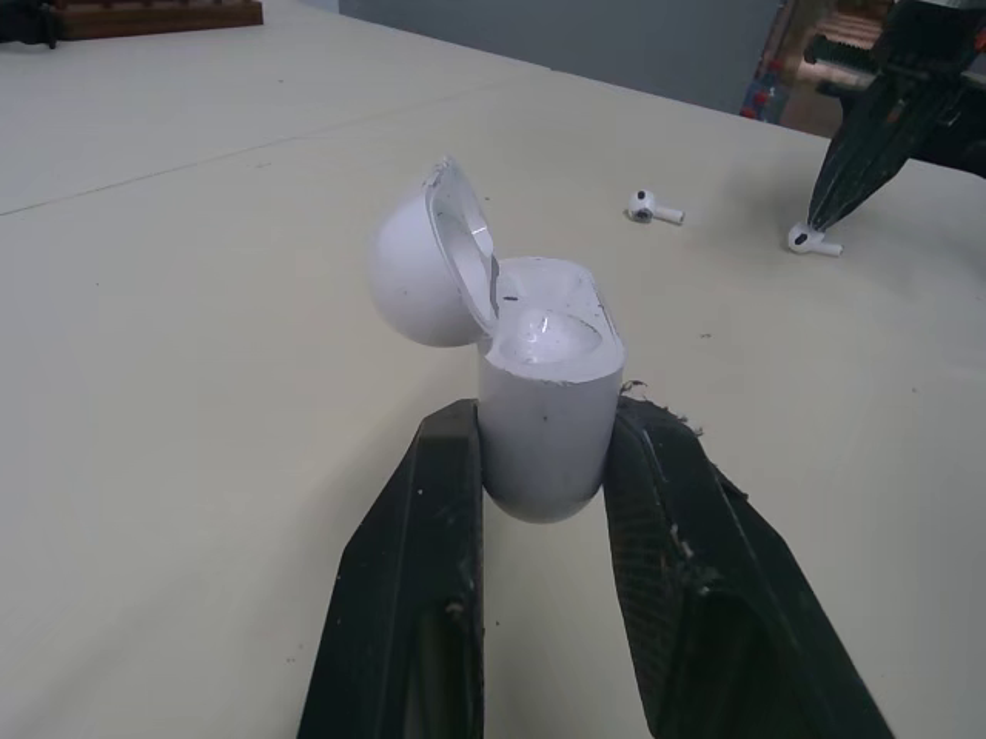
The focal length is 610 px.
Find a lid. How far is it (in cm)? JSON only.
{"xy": [433, 262], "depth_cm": 7.9}
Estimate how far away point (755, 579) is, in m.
0.061
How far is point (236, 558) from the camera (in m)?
0.139
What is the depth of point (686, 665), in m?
0.064
